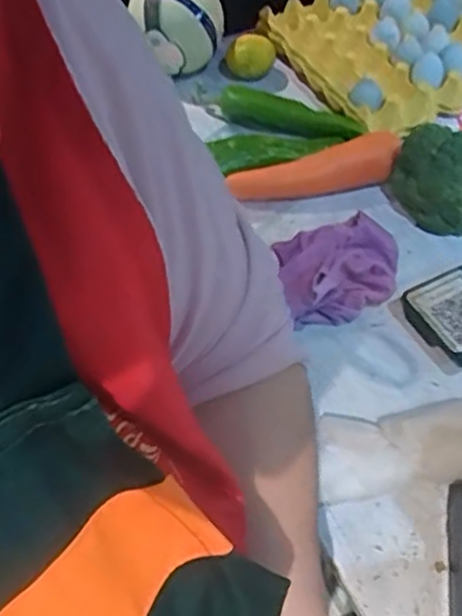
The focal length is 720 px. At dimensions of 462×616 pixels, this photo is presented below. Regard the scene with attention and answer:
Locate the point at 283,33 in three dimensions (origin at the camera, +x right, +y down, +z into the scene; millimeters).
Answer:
(73, -372, 1022)

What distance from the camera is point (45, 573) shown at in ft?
0.661

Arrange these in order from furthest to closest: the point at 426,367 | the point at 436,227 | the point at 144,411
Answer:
1. the point at 436,227
2. the point at 426,367
3. the point at 144,411

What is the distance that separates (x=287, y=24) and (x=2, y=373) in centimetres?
94.3

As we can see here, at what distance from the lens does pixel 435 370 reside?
0.709 metres

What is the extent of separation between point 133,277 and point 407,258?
2.209 feet

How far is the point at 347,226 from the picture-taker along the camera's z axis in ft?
2.606

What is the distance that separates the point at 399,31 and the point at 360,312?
454 millimetres

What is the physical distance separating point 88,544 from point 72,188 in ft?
0.337

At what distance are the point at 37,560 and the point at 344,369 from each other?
54.1 cm

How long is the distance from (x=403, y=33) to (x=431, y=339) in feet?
1.574

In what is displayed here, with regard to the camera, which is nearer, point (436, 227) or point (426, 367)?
point (426, 367)

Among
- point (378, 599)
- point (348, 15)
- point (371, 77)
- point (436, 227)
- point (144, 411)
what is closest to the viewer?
point (144, 411)

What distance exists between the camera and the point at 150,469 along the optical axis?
0.215 meters

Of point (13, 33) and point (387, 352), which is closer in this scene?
point (13, 33)

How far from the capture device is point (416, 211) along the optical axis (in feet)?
2.699

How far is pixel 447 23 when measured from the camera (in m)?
1.029

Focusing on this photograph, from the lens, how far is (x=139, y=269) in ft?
0.639

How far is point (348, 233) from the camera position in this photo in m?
0.783

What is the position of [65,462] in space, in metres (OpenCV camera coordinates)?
(-0.046, 0.044, 0.201)

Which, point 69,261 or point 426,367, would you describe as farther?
point 426,367

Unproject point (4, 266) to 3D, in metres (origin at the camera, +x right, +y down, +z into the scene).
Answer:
(-0.058, -0.010, 0.187)

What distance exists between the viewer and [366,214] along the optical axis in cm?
82.0
